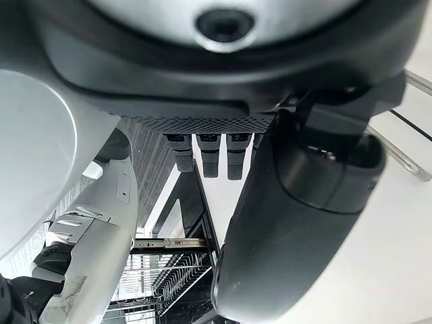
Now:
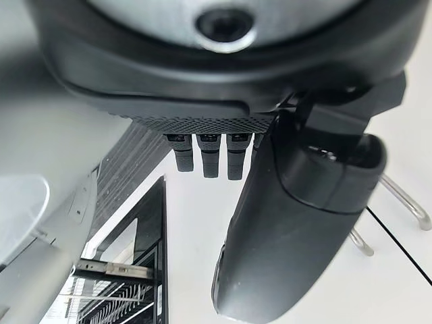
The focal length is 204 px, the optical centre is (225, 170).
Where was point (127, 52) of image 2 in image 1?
on the gripper
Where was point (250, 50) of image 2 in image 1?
on the gripper
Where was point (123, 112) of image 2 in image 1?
on the gripper
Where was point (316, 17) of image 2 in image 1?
on the gripper
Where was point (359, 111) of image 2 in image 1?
on the gripper
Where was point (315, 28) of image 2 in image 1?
on the gripper
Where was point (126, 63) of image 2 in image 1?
on the gripper
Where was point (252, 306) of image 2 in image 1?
moved
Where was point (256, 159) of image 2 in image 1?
on the gripper
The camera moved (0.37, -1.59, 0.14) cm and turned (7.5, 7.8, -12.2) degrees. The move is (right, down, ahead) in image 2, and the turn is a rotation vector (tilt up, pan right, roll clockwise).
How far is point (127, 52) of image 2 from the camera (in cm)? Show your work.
Same point in image 1: it moves with the camera, so can't triangulate
Depth by eye ≈ 4.5 cm
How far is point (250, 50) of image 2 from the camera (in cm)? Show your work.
Same point in image 1: it moves with the camera, so can't triangulate
Depth by eye ≈ 4.5 cm
